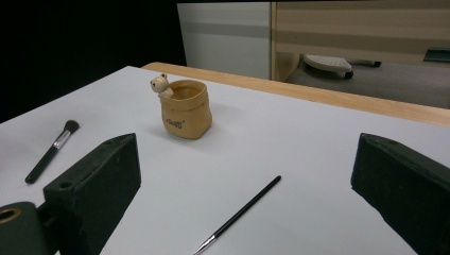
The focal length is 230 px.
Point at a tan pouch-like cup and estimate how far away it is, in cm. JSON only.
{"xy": [185, 108], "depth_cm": 34.8}
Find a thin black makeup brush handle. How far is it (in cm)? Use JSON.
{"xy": [35, 173], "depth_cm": 34.4}
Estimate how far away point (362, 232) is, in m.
0.233
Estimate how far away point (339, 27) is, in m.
1.287
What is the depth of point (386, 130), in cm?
35.7
